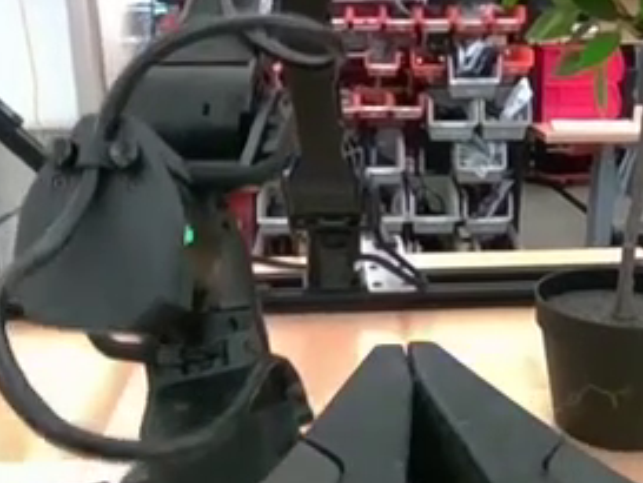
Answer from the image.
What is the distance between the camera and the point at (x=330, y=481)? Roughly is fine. around 6 centimetres
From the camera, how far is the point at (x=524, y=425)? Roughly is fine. around 8 centimetres
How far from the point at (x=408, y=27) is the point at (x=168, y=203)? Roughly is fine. around 195 centimetres
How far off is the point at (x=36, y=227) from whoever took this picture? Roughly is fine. around 27 centimetres
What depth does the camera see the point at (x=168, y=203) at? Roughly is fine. around 26 centimetres
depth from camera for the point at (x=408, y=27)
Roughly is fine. around 210 centimetres
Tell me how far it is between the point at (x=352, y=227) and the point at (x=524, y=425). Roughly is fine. around 66 centimetres
